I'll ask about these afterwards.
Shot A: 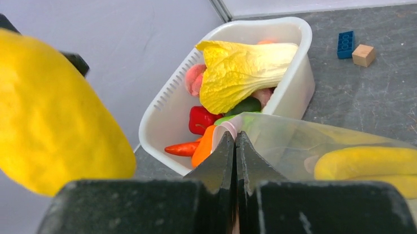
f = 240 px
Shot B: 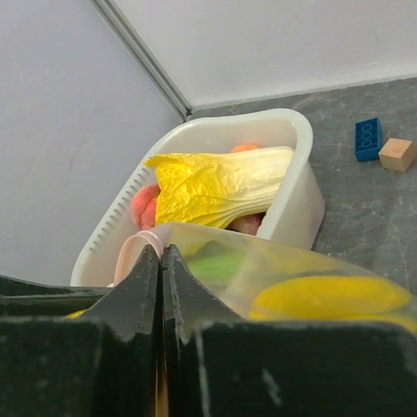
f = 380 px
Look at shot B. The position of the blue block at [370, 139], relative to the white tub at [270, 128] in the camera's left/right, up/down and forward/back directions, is 0.149 metres to the right, 0.010 metres down and 0.024 metres forward.
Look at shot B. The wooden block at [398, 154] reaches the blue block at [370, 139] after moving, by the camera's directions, 0.008 metres to the left, 0.028 metres up and 0.051 metres forward.
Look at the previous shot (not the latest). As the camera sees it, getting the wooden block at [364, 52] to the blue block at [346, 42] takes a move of 0.013 metres to the left, 0.034 metres up and 0.053 metres forward.
